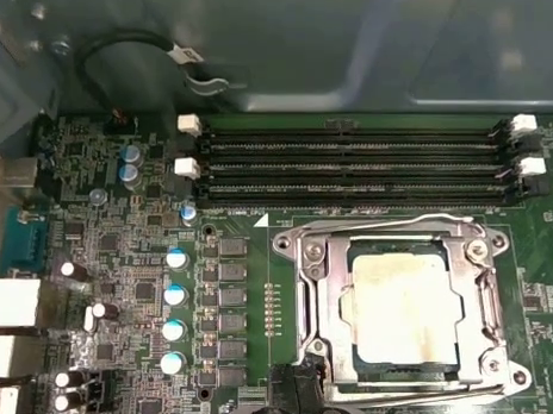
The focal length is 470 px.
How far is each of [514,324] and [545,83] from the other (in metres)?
0.106

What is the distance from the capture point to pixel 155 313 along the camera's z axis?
7.69 inches

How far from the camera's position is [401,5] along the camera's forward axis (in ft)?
0.522

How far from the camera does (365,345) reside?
0.188 meters

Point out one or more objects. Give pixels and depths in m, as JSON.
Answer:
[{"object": "green motherboard", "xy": [124, 264], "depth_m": 0.201}, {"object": "cpu", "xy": [402, 307], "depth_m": 0.192}]

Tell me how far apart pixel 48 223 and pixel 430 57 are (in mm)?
176

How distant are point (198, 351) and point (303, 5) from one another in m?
0.138

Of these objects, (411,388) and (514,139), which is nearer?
(411,388)

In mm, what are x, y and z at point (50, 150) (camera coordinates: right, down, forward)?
(-104, -26, 214)

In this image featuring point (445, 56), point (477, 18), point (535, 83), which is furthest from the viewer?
point (535, 83)

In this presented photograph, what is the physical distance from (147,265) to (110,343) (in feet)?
0.113

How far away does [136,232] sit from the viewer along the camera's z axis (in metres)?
0.205

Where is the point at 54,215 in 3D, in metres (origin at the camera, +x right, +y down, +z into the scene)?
(-0.098, 0.004, 0.206)

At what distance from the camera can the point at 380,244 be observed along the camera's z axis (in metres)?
0.204

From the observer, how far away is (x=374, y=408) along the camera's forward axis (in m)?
0.187

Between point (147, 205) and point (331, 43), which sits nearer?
point (331, 43)

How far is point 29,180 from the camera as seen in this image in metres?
0.184

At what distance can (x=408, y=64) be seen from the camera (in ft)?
0.632
